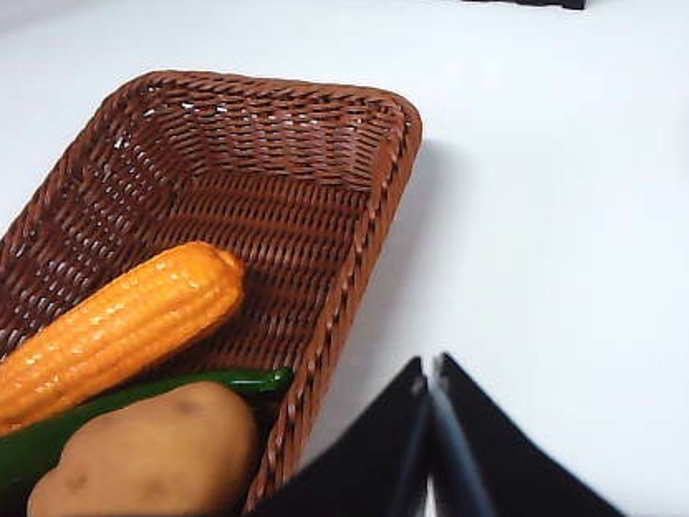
Checking: how far is pixel (631, 52) from my camera right now? Roughly is fine.

Pixel (631, 52) lies at roughly 491 mm from the camera.

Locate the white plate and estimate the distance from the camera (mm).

This image doesn't seem to have a white plate in it.

i need the depth for pixel (156, 335)
Roughly is fine.

From where the picture was taken, pixel (156, 335) is about 361 mm away.

Where in the image can you see the corn?

(115, 332)

